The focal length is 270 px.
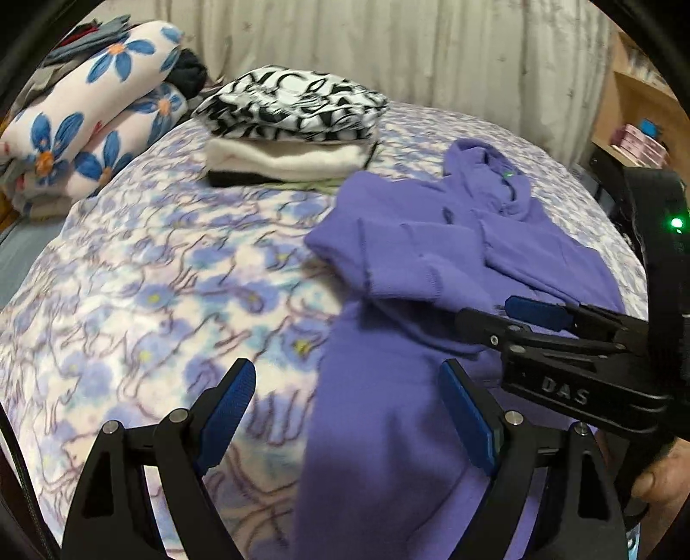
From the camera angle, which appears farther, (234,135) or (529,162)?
(529,162)

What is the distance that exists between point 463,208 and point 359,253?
252 millimetres

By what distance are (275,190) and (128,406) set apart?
14.20 inches

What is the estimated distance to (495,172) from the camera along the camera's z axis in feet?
1.63

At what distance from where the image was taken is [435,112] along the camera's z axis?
91.0 cm

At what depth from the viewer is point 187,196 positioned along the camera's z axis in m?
0.37

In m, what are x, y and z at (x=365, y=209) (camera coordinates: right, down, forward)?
(0.023, -0.086, 0.265)

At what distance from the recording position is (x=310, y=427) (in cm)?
16.4

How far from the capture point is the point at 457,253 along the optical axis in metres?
0.24

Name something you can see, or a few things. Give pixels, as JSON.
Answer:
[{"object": "wooden shelf", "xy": [638, 112]}]

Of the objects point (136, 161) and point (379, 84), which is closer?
point (136, 161)

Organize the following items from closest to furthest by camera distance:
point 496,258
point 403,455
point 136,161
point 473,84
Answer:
point 403,455 < point 496,258 < point 136,161 < point 473,84

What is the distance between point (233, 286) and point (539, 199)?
67.9cm

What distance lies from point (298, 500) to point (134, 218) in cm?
44.4

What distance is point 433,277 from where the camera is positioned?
198 mm

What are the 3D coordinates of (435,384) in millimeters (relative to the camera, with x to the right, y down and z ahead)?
(71, 72, 191)

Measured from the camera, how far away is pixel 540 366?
0.277ft

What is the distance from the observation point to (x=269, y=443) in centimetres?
16.0
